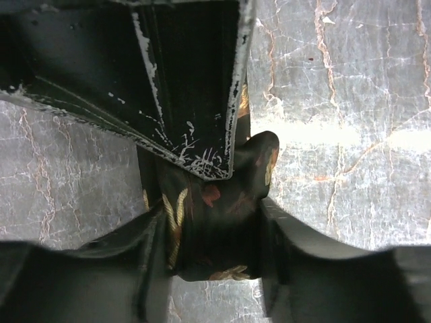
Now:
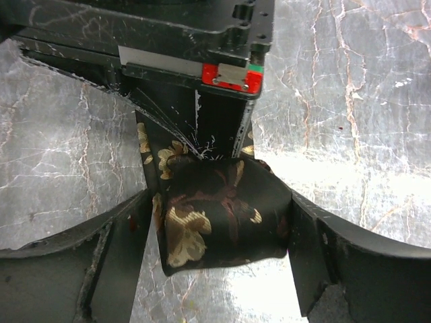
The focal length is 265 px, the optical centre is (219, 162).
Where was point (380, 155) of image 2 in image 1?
[358, 85]
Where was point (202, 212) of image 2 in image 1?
moved
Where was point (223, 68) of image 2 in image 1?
moved
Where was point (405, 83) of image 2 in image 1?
[383, 1]
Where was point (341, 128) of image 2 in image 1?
[311, 59]
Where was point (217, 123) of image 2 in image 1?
moved
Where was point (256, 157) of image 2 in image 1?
hidden
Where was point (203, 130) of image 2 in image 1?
moved
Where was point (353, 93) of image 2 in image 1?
[324, 18]
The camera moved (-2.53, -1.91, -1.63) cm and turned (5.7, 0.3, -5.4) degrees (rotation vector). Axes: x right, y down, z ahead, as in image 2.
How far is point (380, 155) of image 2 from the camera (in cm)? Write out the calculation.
In image 1: (358, 85)
Lens distortion: small
Without the rotation = (358, 85) rotated by (-5.7, -0.3, 5.4) degrees = (359, 126)
Disparity in y = 126 - 155 = -29 px
Pixels from centre = 126 - 162 = -36 px
Depth = (focal length × move down - pixels from centre × move ahead) / disparity = (265 × (-1.91) - (-36) × (-1.63)) / (-29) = (-506.15 - 58.68) / (-29) = -564.83 / (-29) = 19.5 cm
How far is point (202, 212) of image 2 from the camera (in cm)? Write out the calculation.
In image 1: it moved, so can't triangulate
Depth by eye ≈ 12.2 cm
